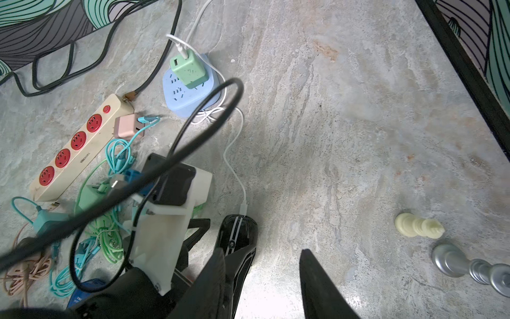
### Do the gripper's fingertips sit more than 42 centimeters away from the green adapter located at column 188, row 69, measured in a straight line? (yes/no)
no

### If I jog the gripper right, will it be heading away from the blue power hub located at column 183, row 99? (yes/no)
yes

### I need the gripper to get closer to the blue power hub located at column 183, row 99. In the image, should it go down or up?
up

